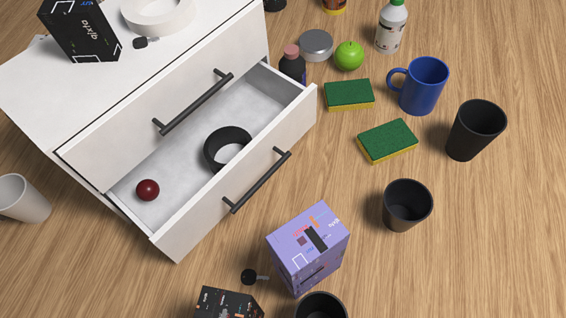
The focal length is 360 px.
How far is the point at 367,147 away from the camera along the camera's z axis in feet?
2.314

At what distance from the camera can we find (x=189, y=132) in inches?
30.31

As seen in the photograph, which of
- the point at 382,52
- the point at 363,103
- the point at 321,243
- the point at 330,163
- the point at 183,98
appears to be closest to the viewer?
the point at 321,243

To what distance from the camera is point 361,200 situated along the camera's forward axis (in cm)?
67.7

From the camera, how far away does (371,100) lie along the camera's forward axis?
0.763 meters

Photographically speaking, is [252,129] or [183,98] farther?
[252,129]

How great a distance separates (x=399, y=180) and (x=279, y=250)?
0.259 metres

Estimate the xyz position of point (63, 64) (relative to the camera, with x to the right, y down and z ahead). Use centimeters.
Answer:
(-32.7, -14.2, 53.9)

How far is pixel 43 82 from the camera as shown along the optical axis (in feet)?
1.711

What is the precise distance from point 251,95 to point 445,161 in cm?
42.9

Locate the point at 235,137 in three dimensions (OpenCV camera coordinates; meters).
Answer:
(-0.096, -0.043, 0.729)

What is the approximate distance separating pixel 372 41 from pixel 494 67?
11.11 inches

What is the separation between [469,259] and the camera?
61.2 centimetres

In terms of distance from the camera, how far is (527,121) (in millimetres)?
746

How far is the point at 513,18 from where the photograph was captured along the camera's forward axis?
904 millimetres

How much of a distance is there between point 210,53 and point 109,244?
0.393 meters

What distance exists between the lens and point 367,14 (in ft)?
3.095

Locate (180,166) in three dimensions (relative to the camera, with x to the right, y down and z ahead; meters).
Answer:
(-0.207, 0.015, 0.728)

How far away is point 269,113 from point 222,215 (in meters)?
0.251

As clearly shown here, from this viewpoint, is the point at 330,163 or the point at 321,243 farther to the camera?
the point at 330,163

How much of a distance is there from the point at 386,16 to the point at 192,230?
0.601 meters

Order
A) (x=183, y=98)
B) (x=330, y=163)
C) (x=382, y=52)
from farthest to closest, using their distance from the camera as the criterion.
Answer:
1. (x=382, y=52)
2. (x=330, y=163)
3. (x=183, y=98)
